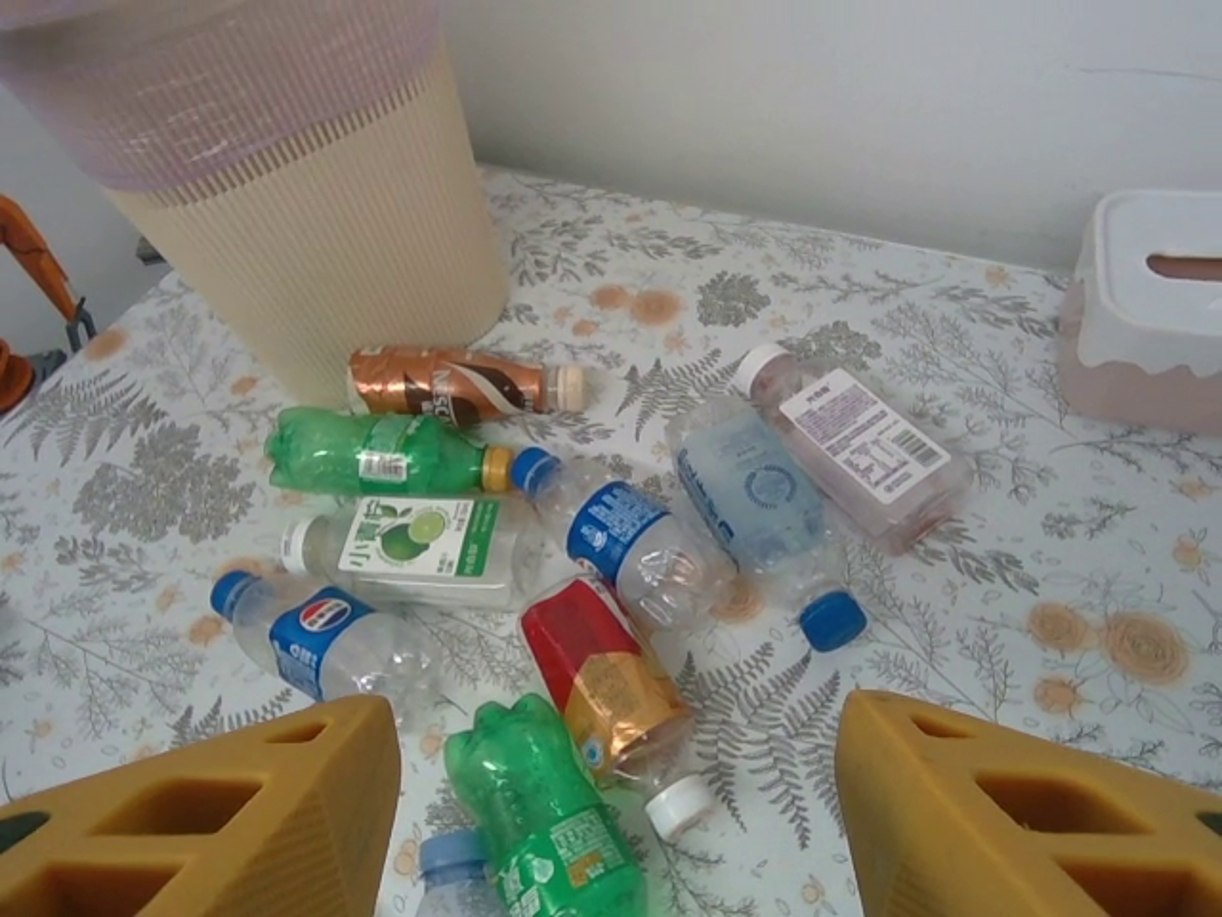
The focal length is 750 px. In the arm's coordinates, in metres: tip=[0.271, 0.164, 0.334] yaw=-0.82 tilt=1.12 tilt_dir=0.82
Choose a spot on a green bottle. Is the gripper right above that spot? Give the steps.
Green bottle: pixel (558, 849)
Where the gripper would land: below the image
Gap right in the image: about -0.065 m
Gap up in the image: about 0.033 m
Image right, in the arm's axes = (cos(yaw), sin(yaw)) = (cos(-0.82), sin(-0.82)) = (0.682, -0.731)
Image up, in the arm's axes = (-sin(yaw), cos(yaw)) = (0.731, 0.682)
Move = gap right * image right + gap up * image up = -0.065 * (0.682, -0.731) + 0.033 * (0.731, 0.682) = (-0.020, 0.070) m
New position = tip + move = (0.271, 0.164) + (-0.020, 0.070) = (0.251, 0.234) m
Distance to move = sqrt((-0.020)^2 + 0.070^2) = 0.073 m
Lined up (within 0.02 m)? 0.073 >= 0.02, so no
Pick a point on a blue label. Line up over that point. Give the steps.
Blue label: pixel (604, 530)
Where the gripper would land: below the image
Gap right in the image: about -0.046 m
Gap up in the image: about 0.194 m
Image right, in the arm's axes = (cos(yaw), sin(yaw)) = (cos(-0.82), sin(-0.82)) = (0.682, -0.731)
Image up, in the arm's axes = (-sin(yaw), cos(yaw)) = (0.731, 0.682)
Move = gap right * image right + gap up * image up = -0.046 * (0.682, -0.731) + 0.194 * (0.731, 0.682) = (0.110, 0.166) m
New position = tip + move = (0.271, 0.164) + (0.110, 0.166) = (0.381, 0.330) m
Distance to move = sqrt(0.110^2 + 0.166^2) = 0.199 m
Already lined up (within 0.02 m)? 0.199 >= 0.02, so no
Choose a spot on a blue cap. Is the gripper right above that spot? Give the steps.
Blue cap: pixel (833, 619)
Where the gripper would land: below the image
Gap right in the image: about 0.071 m
Gap up in the image: about 0.139 m
Image right, in the arm's axes = (cos(yaw), sin(yaw)) = (cos(-0.82), sin(-0.82)) = (0.682, -0.731)
Image up, in the arm's axes = (-sin(yaw), cos(yaw)) = (0.731, 0.682)
Move = gap right * image right + gap up * image up = 0.071 * (0.682, -0.731) + 0.139 * (0.731, 0.682) = (0.150, 0.043) m
New position = tip + move = (0.271, 0.164) + (0.150, 0.043) = (0.421, 0.207) m
Distance to move = sqrt(0.150^2 + 0.043^2) = 0.156 m
Lined up (within 0.02 m)? 0.156 >= 0.02, so no
